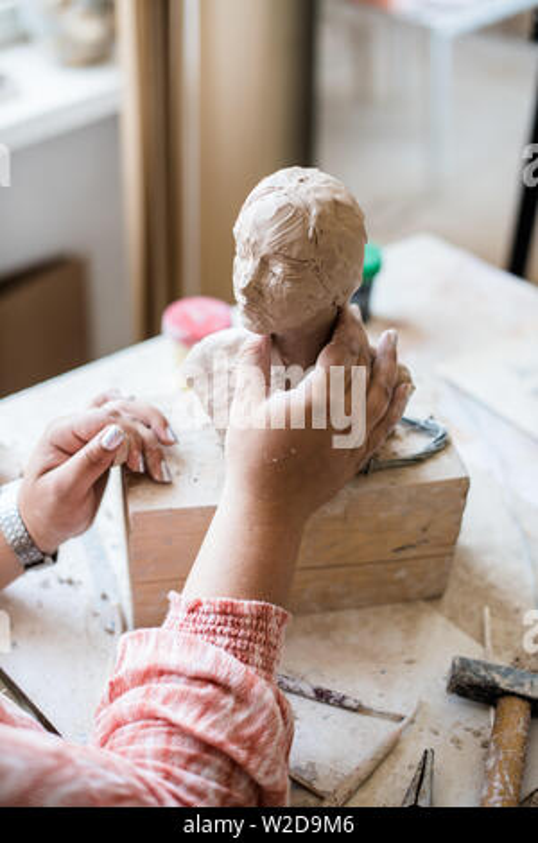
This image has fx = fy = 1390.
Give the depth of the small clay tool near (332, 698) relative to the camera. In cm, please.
Approx. 96.8 centimetres.
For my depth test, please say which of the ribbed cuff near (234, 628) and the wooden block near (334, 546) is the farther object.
The wooden block.
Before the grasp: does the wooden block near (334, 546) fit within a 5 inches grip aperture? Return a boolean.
False
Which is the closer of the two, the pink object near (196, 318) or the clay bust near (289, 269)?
The clay bust.
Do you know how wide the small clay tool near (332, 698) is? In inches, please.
Approx. 0.4 inches.
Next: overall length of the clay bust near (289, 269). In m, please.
Approx. 0.174 metres.
